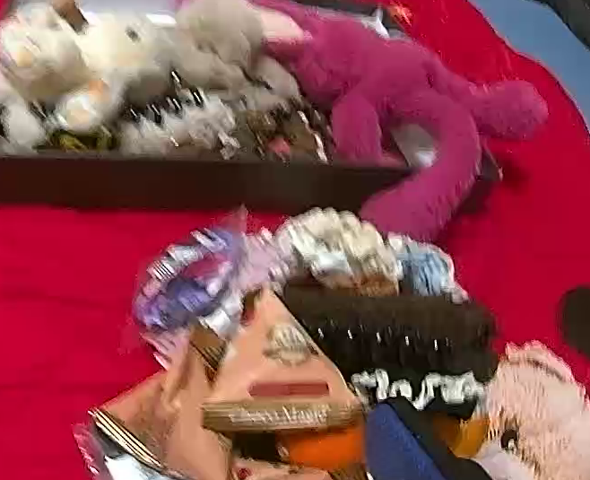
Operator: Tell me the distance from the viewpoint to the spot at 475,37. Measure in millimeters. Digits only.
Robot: 549
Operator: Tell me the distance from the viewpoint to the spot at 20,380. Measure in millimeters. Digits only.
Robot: 199
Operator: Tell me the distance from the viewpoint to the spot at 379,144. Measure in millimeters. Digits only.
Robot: 331
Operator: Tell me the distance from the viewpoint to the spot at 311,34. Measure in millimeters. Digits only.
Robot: 339
